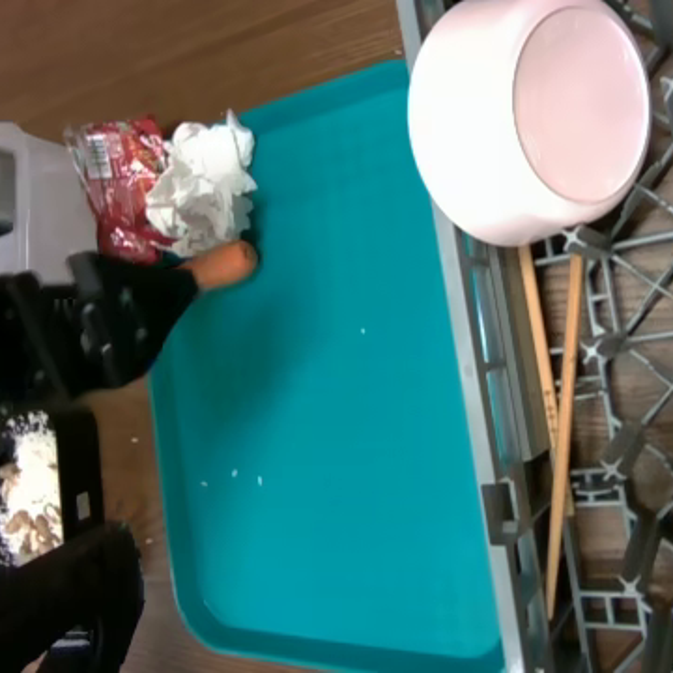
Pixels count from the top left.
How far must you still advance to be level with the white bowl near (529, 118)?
about 18.5 centimetres
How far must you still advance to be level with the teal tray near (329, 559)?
about 26.4 centimetres
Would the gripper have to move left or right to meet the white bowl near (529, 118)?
right
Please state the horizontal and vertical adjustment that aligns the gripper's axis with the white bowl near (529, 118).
4.0 centimetres to the right / 4.9 centimetres up
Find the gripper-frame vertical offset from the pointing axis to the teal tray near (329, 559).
26.5 centimetres down
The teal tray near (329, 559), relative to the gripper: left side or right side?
left
